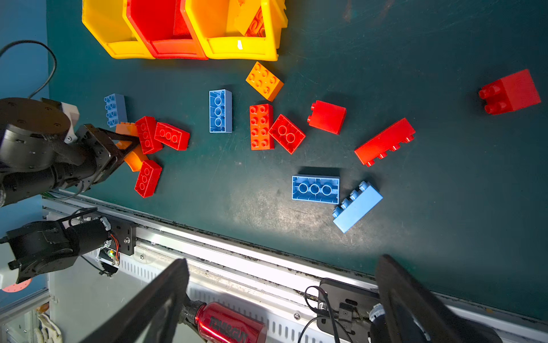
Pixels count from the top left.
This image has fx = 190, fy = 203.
Shifting the blue brick at column 354, row 207 which way, right or left in the camera view, would widen the horizontal gap between it and the odd-shaped orange lego at column 261, row 79? Answer: right
Would shifting the gripper slightly leftward, as seen by the camera, bring it nearer to the blue brick at column 354, row 207? Answer: no
